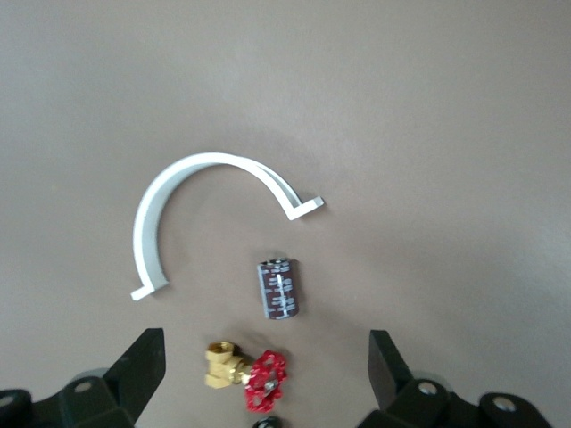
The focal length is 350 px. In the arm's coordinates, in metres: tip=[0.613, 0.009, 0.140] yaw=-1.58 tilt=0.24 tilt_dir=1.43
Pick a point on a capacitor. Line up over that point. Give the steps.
Capacitor: pixel (277, 287)
Going straight down, the gripper lands at: (316, 279)
Error right in the image ~ -0.027 m
Error up in the image ~ -0.001 m
Image right, in the arm's axes = (cos(yaw), sin(yaw)) = (cos(-1.58), sin(-1.58)) = (-0.009, -1.000)
Image up, in the arm's axes = (-sin(yaw), cos(yaw)) = (1.000, -0.009)
Move = error right * image right + error up * image up = -0.027 * (-0.009, -1.000) + (-0.001) * (1.000, -0.009) = (-0.001, 0.027) m
Target = tip + move = (0.613, 0.009) + (-0.001, 0.027) = (0.612, 0.036) m
Distance to move = sqrt((-0.001)**2 + 0.027**2) = 0.027 m
Already lined up (within 0.02 m)? 0.027 >= 0.02, so no
